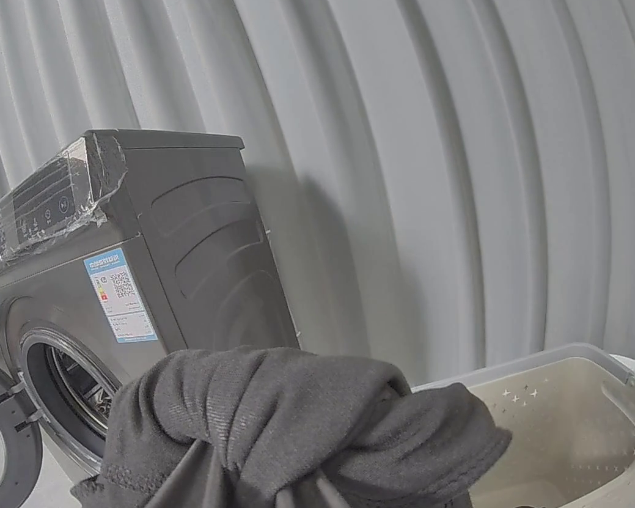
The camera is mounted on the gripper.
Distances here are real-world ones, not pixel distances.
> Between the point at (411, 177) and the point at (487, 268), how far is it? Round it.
30 cm
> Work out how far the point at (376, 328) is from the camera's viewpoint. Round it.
About 86 cm from the camera.
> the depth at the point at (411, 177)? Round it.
The depth is 77 cm.
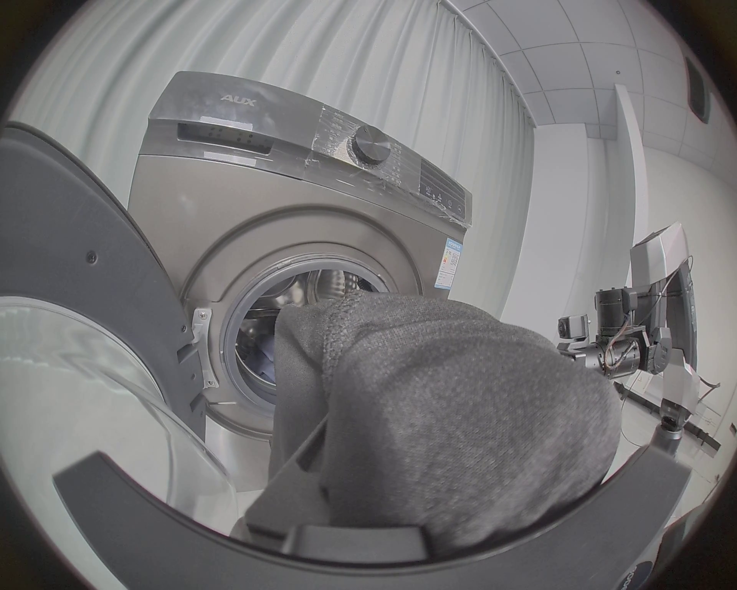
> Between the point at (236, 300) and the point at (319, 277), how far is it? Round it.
36 cm
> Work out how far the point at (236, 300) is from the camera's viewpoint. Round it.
About 24 cm from the camera.
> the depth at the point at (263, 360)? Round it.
The depth is 46 cm.
